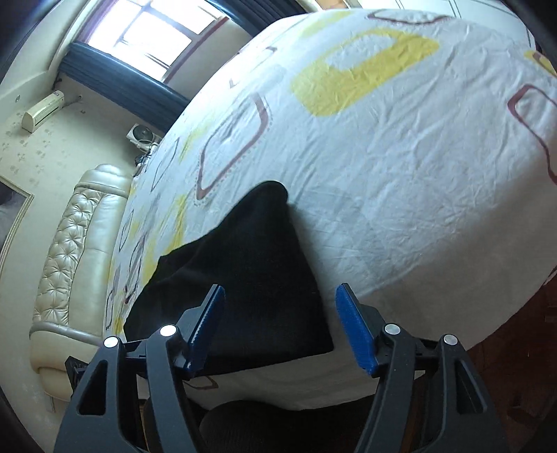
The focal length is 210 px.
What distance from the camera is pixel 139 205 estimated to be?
0.948m

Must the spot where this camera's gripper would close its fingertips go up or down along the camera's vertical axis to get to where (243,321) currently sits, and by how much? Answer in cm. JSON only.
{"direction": "down", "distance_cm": 4.1}

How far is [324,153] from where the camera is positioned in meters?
0.223

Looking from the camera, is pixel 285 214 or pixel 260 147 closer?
pixel 285 214

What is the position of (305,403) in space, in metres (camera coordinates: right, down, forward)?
(0.033, 0.225, 0.216)

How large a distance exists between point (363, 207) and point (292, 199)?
0.083 metres

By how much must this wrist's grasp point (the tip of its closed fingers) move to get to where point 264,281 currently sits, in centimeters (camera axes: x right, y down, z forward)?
(-1.5, 0.3, 4.5)

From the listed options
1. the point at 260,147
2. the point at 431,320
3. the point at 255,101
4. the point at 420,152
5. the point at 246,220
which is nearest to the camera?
the point at 431,320

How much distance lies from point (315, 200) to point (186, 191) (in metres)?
0.374

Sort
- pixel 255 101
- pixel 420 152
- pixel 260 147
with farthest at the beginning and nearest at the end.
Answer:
1. pixel 255 101
2. pixel 260 147
3. pixel 420 152

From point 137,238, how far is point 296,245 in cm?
80.4

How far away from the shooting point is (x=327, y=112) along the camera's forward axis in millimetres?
244

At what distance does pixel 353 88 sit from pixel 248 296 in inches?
11.27

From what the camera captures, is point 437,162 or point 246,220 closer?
point 437,162

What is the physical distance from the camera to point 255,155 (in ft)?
1.039

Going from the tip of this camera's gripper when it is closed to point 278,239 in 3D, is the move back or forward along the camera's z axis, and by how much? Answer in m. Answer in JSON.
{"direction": "forward", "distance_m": 0.050}

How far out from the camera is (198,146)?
55.8 centimetres

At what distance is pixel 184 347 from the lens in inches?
2.66

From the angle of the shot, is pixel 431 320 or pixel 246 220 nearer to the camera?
pixel 431 320

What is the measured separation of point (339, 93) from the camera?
243 mm

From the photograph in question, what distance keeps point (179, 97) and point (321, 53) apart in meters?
2.753

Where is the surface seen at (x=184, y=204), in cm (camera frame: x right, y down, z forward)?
(-22.1, -6.6, 45.0)

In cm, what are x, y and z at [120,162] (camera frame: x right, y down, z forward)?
(-187.2, -82.8, 187.1)

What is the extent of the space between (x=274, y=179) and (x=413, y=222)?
174 millimetres

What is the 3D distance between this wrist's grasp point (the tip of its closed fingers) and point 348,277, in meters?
0.061

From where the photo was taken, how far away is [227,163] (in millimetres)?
374

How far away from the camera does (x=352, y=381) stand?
17.5 cm
